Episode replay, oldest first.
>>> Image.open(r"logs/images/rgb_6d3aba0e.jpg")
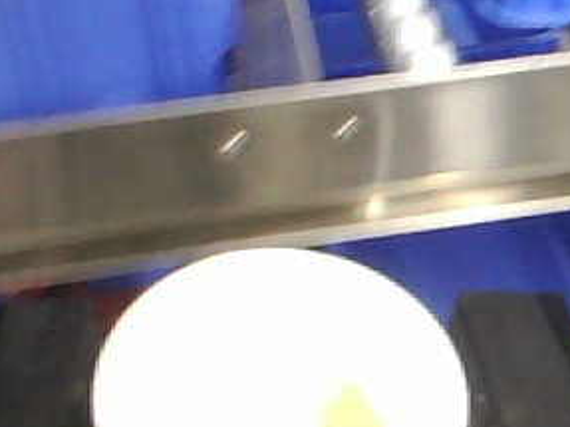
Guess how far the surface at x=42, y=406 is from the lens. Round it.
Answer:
around 4 inches
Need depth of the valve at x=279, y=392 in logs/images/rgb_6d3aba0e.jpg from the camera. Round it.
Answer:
around 5 inches
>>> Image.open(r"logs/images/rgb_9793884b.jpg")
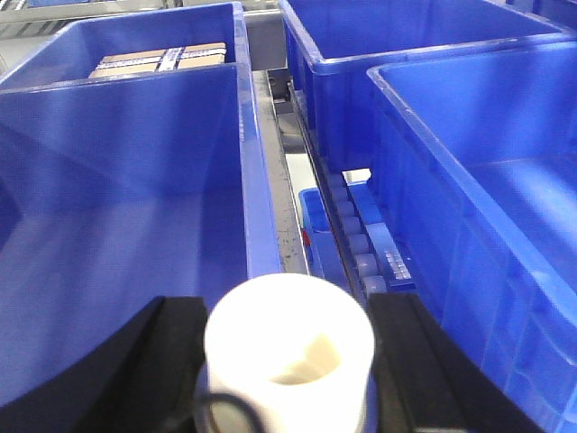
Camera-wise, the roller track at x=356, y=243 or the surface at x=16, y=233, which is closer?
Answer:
the roller track at x=356, y=243
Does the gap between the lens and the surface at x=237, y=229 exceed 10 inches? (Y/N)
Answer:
Y
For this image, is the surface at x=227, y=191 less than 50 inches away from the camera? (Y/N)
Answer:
Y
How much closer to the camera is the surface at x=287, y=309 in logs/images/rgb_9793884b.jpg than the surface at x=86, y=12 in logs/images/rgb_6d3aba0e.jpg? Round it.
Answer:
14 inches
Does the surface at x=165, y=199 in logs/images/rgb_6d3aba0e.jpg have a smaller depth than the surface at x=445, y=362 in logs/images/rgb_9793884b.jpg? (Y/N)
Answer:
N
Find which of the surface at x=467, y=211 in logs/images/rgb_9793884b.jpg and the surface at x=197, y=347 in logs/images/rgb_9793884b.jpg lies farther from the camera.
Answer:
the surface at x=467, y=211 in logs/images/rgb_9793884b.jpg
